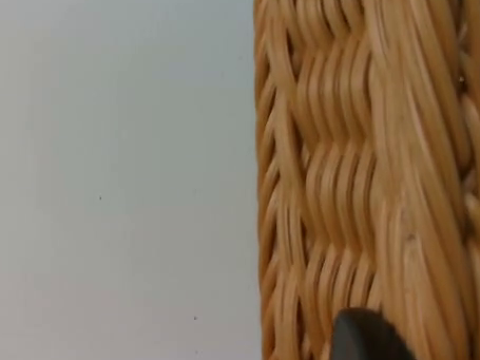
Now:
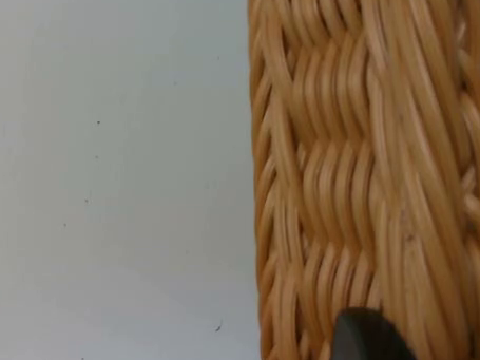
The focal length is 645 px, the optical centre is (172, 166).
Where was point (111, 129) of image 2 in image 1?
[212, 326]
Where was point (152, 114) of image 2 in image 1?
[249, 306]
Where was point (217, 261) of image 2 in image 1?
out of view
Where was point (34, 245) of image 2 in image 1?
out of view
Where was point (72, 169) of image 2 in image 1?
out of view
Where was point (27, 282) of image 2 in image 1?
out of view
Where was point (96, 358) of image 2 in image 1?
out of view
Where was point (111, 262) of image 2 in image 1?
out of view
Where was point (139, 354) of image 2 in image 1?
out of view
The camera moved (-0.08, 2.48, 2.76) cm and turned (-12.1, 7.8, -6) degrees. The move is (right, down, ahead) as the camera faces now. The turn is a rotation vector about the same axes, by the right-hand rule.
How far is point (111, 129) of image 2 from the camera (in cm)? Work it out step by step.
Match in image 1: (212, 326)
Lens distortion: small
With the camera's turn undone = (212, 326) rotated by (12.1, -7.8, 6) degrees = (115, 186)
Disparity in y = 186 - 129 = 57 px
Pixels from centre = 186 - 166 = 20 px
Depth = (focal length * move down - pixels from centre * move ahead) / disparity = (645 * 2.48 - 20 * 2.76) / 57 = (1599.6 - 55.2) / 57 = 1544.4 / 57 = 27.1 cm
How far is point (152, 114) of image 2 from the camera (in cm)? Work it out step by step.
Match in image 1: (249, 306)
Lens distortion: small
With the camera's turn undone = (249, 306) rotated by (12.1, -7.8, 6) degrees = (152, 170)
Disparity in y = 170 - 114 = 56 px
Pixels from centre = 170 - 166 = 4 px
Depth = (focal length * move down - pixels from centre * move ahead) / disparity = (645 * 2.48 - 4 * 2.76) / 56 = (1599.6 - 11.04) / 56 = 1588.56 / 56 = 28.4 cm
